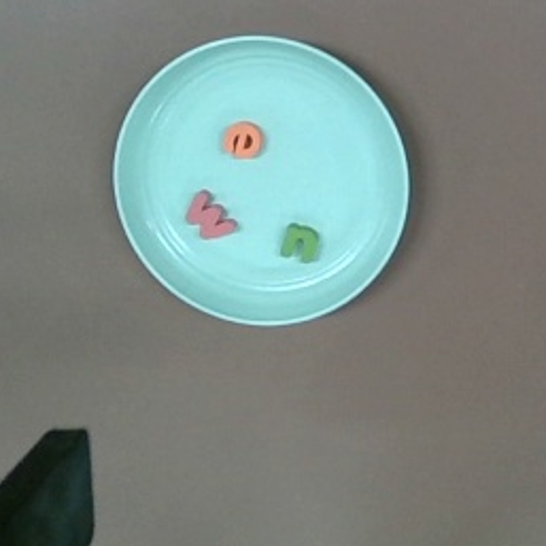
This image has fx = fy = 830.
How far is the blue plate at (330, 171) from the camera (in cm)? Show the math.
Real size: about 19.7 cm
Opposite edges: (115, 180), (408, 180)
Apparent size = 408 - 115 = 293 px
Depth = focal length * real size / apparent size = 830 * 19.7 / 293 = 55.8 cm
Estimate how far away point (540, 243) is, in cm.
56.5
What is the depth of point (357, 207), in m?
0.562
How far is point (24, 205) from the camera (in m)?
0.585
